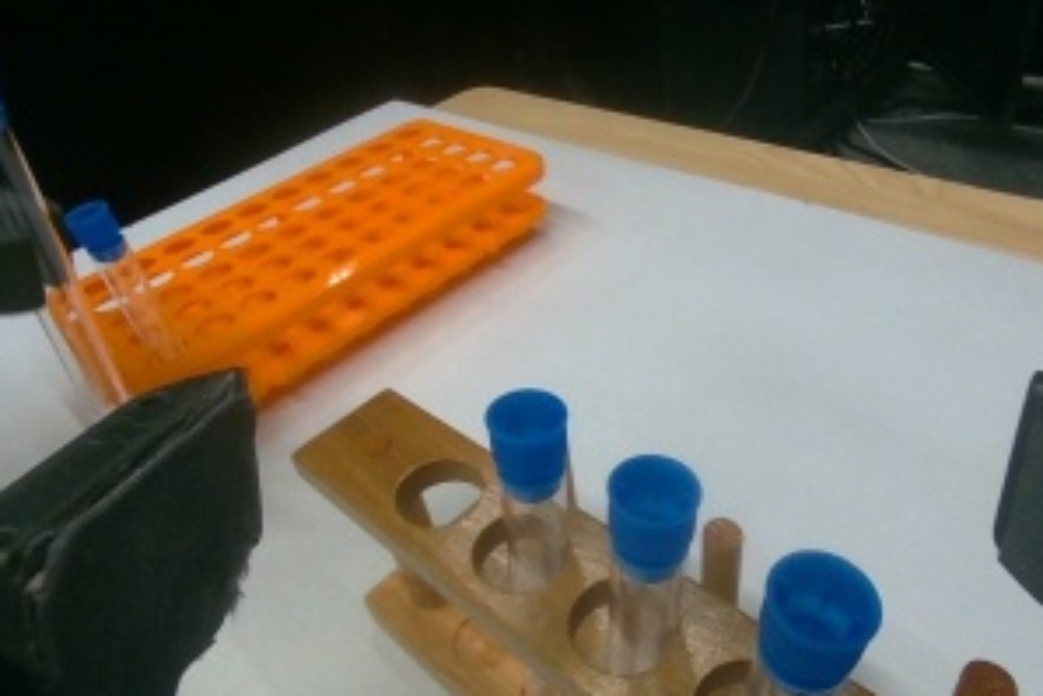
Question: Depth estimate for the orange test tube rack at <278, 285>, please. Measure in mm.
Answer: 359

